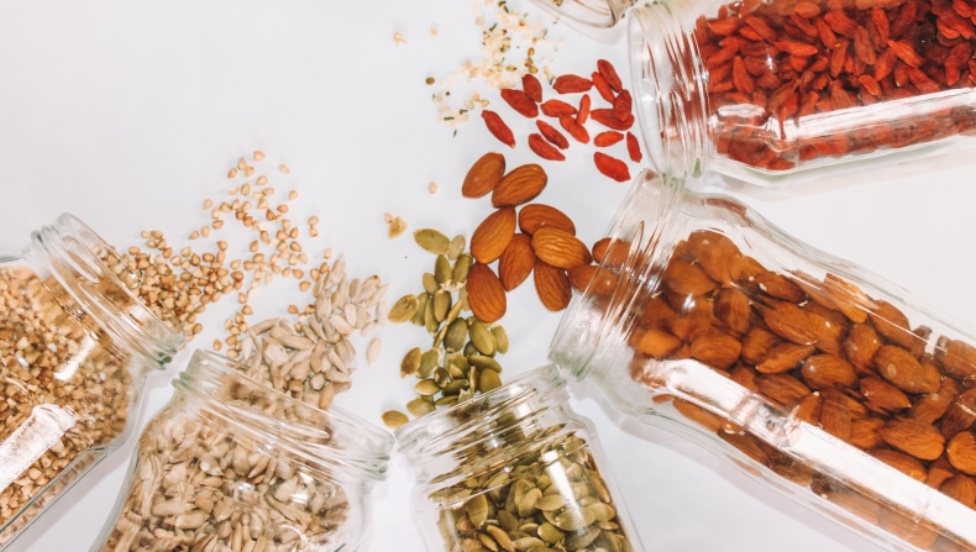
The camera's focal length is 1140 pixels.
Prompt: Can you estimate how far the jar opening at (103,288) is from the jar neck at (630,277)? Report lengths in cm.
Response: I'd say 19 cm.

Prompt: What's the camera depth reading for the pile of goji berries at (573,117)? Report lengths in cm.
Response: Somewhere near 47 cm.

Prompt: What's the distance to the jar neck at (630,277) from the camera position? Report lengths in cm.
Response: Somewhere near 40 cm.

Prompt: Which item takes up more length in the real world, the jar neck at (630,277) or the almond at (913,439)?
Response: It'd be the jar neck.

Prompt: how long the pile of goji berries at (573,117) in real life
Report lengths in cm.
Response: 6 cm.

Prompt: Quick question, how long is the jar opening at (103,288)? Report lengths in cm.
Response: Roughly 6 cm at its longest.

